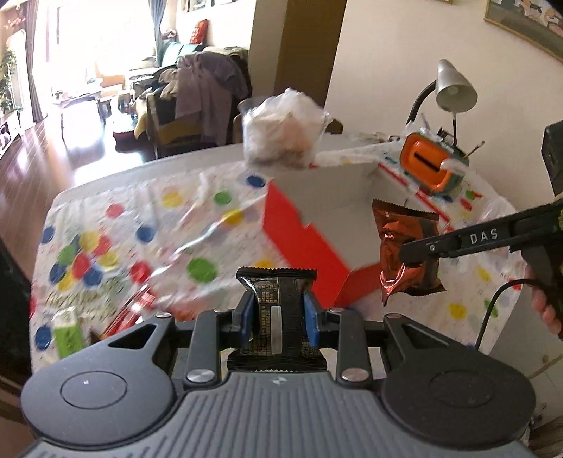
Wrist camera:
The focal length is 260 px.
Query: Figure out whether the point at [127, 90] or the point at [490, 119] is nearer the camera. Tell me briefly.
Result: It's the point at [490, 119].
Query: Checking: how far is the point at [403, 384] from the point at [127, 90]? Tell me briefly.
Result: Roughly 439.2cm in a straight line.
Query: Camera distance of the point at [403, 384]? Tell me briefly.
Result: Close to 5.3cm.
